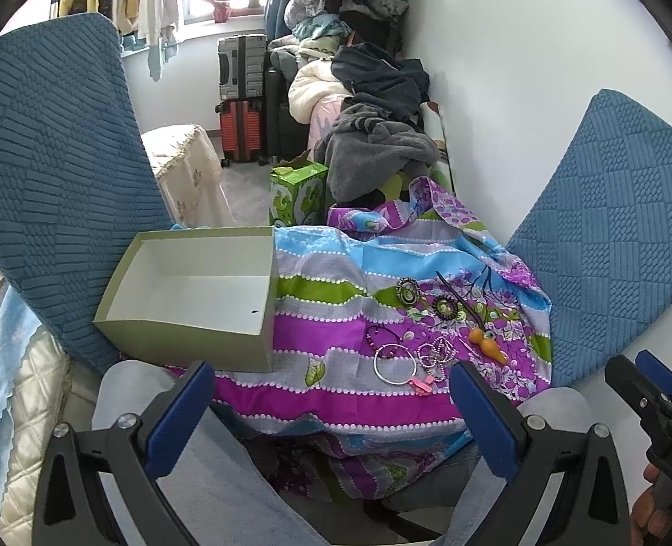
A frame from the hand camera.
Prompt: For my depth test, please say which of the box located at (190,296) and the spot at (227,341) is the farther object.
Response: the box located at (190,296)

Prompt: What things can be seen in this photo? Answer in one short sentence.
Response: An open empty box, several pieces of jewelry, a colourful striped cloth, a pile of clothes, two stacked suitcases and a green carton are in view.

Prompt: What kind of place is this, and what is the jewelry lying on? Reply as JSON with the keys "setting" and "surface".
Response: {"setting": "cluttered room in a home", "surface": "colourful striped cloth"}

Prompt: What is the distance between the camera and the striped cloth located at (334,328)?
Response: 409 millimeters

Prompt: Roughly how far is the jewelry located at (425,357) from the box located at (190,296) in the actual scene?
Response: 397 millimeters

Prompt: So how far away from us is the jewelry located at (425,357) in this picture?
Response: 395 millimeters

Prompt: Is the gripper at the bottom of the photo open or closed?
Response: It is open.

